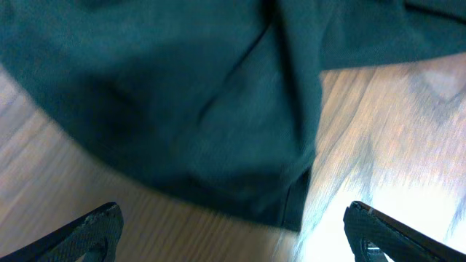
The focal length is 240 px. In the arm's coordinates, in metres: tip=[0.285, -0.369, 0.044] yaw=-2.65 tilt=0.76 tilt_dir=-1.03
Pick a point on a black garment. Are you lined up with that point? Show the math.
Black garment: pixel (173, 80)
Spot straight below the gripper: (236, 211)
Error right in the picture ≈ -0.042 m
Error up in the picture ≈ 0.083 m
Picture right, in the arm's axes = (cos(yaw), sin(yaw)) = (cos(-2.65), sin(-2.65)) = (-0.882, -0.472)
Picture up, in the arm's axes = (-sin(yaw), cos(yaw)) = (0.472, -0.882)
Move = error right × picture right + error up × picture up = -0.042 × (-0.882, -0.472) + 0.083 × (0.472, -0.882) = (0.076, -0.053) m
Target = tip + move = (0.285, -0.369) + (0.076, -0.053) = (0.361, -0.422) m
Length of the move = √(0.076² + (-0.053)²) = 0.093 m
Lined up (within 0.02 m)? 0.093 ≥ 0.02, so no
